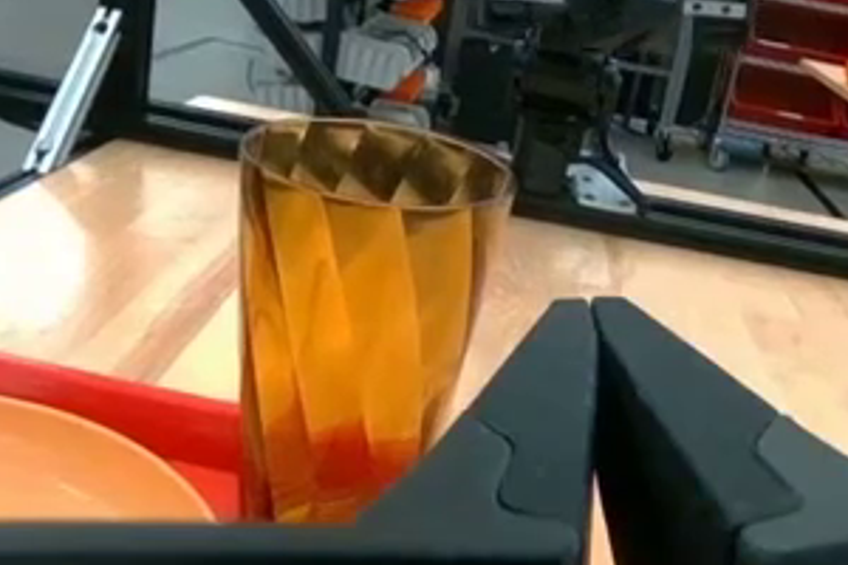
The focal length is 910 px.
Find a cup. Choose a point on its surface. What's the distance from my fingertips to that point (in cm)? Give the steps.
Where the fingertips would meet: at (585, 330), depth ≈ 10.9 cm
Cup: at (337, 312), depth ≈ 27.1 cm
Forward = object depth - fingertip depth = 27.1 - 10.9 = 16.2 cm
Right of the fingertips ≈ -5.8 cm
Down from the fingertips ≈ 2.2 cm
Total distance = √(forward² + right² + down²) = √(16.2² + (-5.8)² + 2.2²) = 17.3 cm
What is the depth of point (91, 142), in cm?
71.7
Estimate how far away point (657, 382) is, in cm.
8.1
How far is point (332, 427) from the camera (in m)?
0.286
